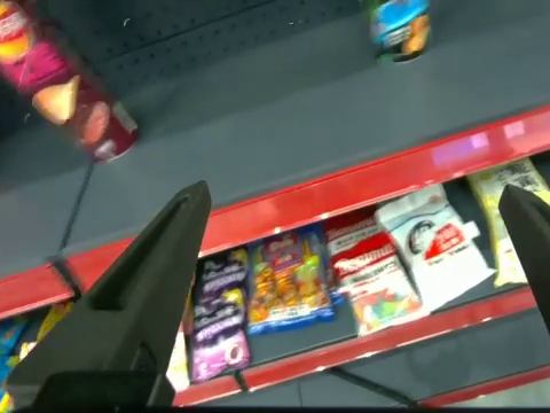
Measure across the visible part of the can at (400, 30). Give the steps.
True size ≈ 6.1 cm
Edge pixels: (371, 30), (429, 30)
Size in pixels = 429 - 371 = 58 px
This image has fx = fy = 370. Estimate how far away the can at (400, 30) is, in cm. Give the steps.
Depth = focal length × true size / size in pixels = 370 × 6.1 / 58 = 38.9 cm
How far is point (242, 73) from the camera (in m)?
0.497
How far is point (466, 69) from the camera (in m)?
0.378
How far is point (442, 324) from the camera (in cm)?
66.0
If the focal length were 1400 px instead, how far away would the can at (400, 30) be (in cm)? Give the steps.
Depth = focal length × true size / size in pixels = 1400 × 6.1 / 58 = 147.2 cm
